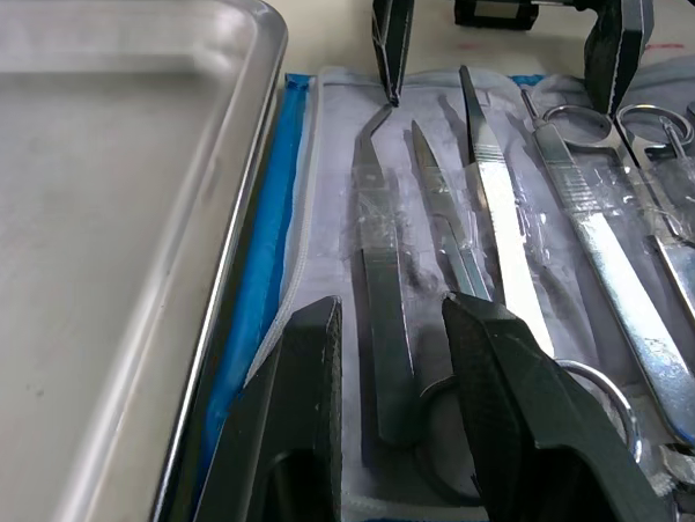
### What's the z-distance of the bent forceps seen at (377, 277) from the camera?
[1] 5.2cm
[2] 17.8cm
[3] 7.8cm
[4] 11.8cm
4

### Point (109, 467) and point (540, 133): which of them is farther from the lens?
[1] point (109, 467)
[2] point (540, 133)
2

### Using depth, how far is the bent forceps seen at (377, 277) from point (464, 220)?
[1] 7.0cm
[2] 3.2cm
2

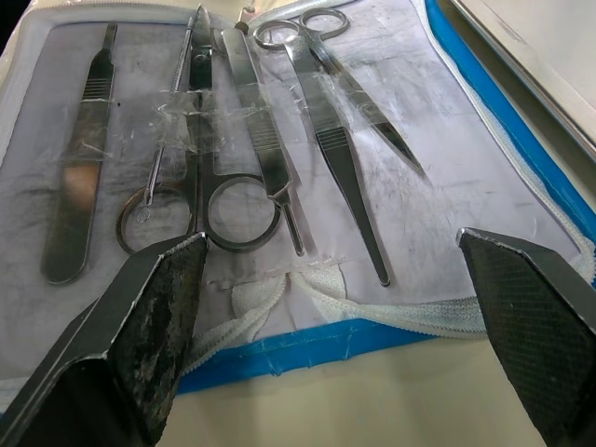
### What's the z-distance of point (396, 337) from the camera?
[1] 14.8cm
[2] 9.2cm
2

### Point (277, 367) and the instruments seen at (251, 130): which of them is farther from the lens?
[1] the instruments seen at (251, 130)
[2] point (277, 367)
1

### Using depth, how far is point (101, 139) from the instruments seen at (251, 130)?
[1] 5.3cm
[2] 9.6cm
1

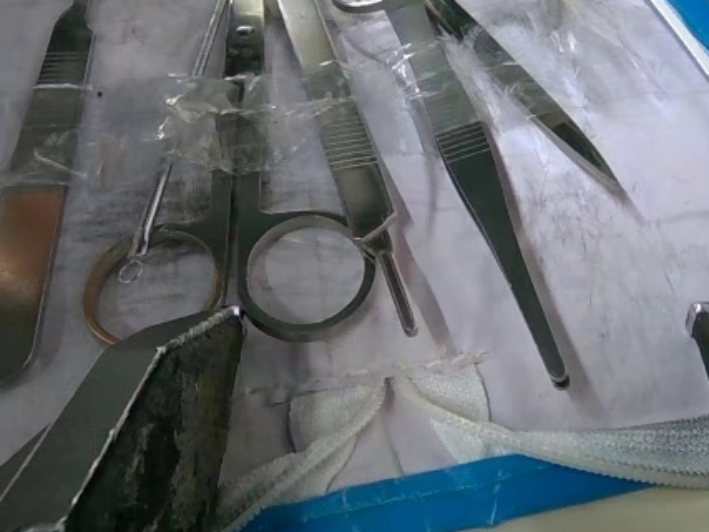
### What's the z-distance of the flat handle seen at (25, 223) from the camera?
[1] 32.0cm
[2] 12.6cm
[3] 20.1cm
[4] 51.0cm
2

### Point (220, 45) and point (586, 110): which of them is farther from the lens?
[1] point (586, 110)
[2] point (220, 45)
2

### Using depth, how far is the flat handle seen at (25, 223) from point (586, 110)?
[1] 23.6cm
[2] 11.2cm
2

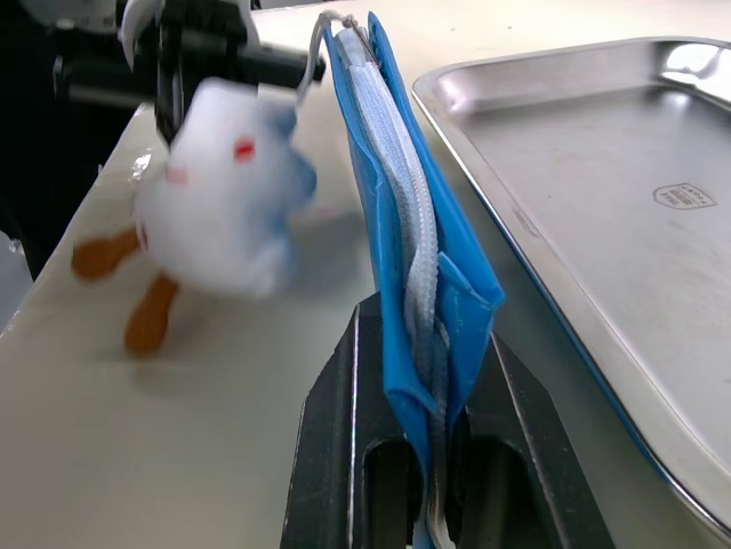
### What's the z-distance of the metal tray seen at (594, 183) from the camera?
[1] 22.1cm
[2] 46.5cm
1

### Point (278, 249) and point (655, 435): which of them is farther from the lens?
[1] point (278, 249)
[2] point (655, 435)
1

### Using depth, how far is the metal tray seen at (594, 183) from point (175, 325)?
[1] 10.3cm
[2] 20.3cm
[3] 40.2cm
[4] 5.2cm
2

